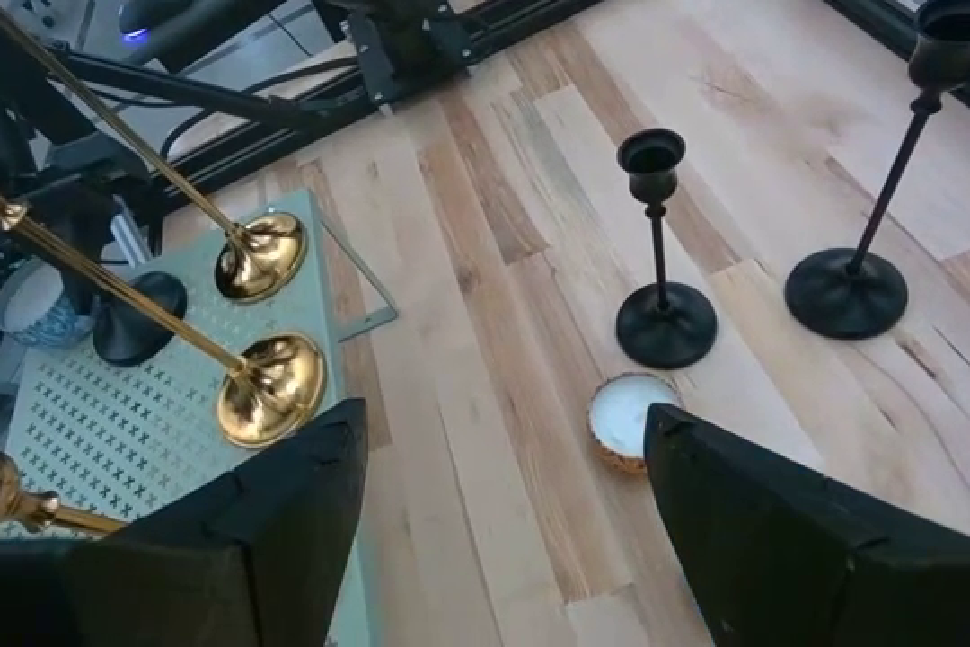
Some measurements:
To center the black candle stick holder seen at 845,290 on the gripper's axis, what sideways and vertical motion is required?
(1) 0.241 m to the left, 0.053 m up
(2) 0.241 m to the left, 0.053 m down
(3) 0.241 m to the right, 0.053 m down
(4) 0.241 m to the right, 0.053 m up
3
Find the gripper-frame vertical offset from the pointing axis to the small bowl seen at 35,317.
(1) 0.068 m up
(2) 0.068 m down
2
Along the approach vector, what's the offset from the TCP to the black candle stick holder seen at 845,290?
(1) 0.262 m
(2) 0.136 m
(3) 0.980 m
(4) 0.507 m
1
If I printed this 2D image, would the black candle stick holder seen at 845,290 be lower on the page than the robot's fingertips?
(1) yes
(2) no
2
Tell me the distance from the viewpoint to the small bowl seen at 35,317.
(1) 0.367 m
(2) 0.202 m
1
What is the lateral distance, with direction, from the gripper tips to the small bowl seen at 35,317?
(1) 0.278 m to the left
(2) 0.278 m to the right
1
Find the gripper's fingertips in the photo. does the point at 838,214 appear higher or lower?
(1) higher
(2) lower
1
